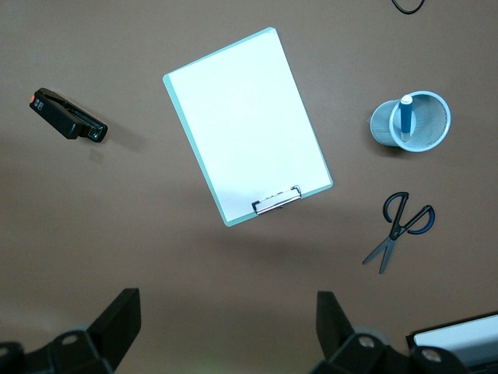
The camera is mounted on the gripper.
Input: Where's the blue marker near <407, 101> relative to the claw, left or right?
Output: Right, no doubt.
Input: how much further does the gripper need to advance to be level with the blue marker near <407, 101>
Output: 11.0 inches ahead.
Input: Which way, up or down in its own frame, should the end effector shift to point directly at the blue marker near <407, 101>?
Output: You'd move up.
